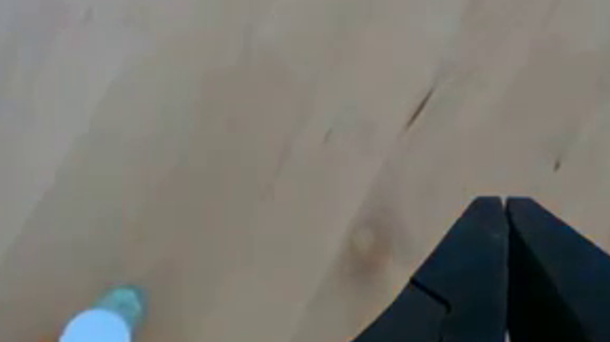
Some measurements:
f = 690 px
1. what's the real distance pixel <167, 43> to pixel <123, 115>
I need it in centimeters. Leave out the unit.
4.2
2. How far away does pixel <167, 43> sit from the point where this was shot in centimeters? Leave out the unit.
36.1
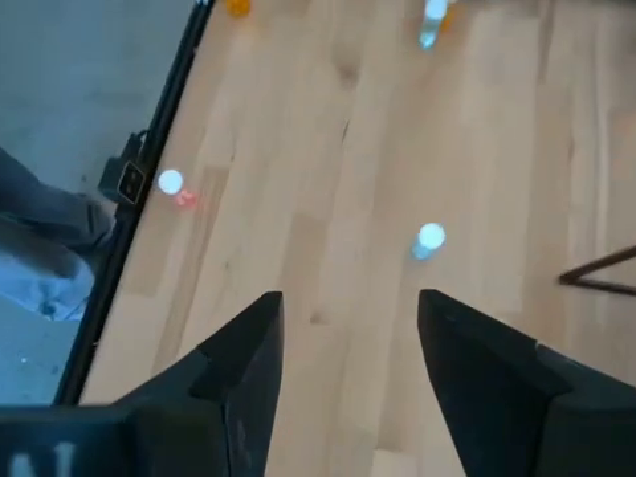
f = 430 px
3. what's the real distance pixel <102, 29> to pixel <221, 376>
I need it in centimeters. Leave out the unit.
192.1
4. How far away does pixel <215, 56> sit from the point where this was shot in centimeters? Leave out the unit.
61.3
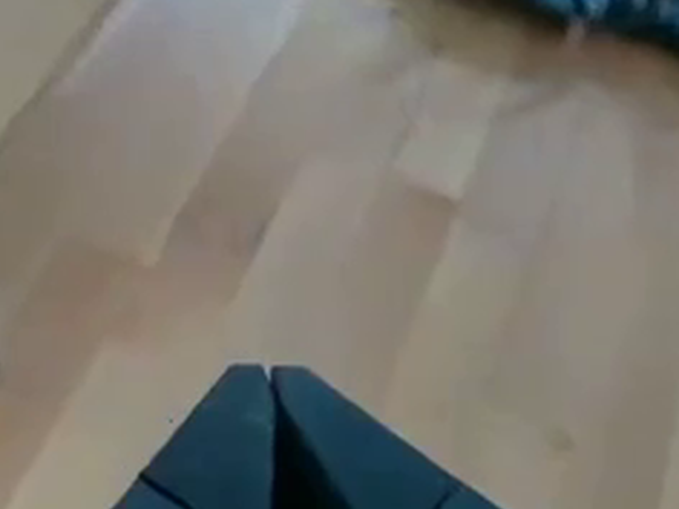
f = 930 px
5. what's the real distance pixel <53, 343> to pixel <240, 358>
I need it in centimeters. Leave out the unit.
9.6
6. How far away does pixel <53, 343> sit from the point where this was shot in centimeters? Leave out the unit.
46.0
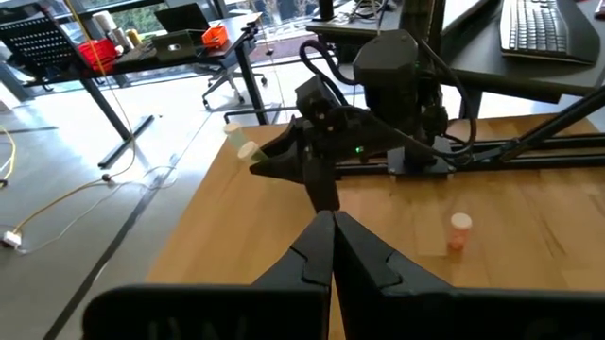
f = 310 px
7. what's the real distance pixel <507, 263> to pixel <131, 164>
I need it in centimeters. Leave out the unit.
287.3
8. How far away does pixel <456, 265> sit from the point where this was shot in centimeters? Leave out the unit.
46.2
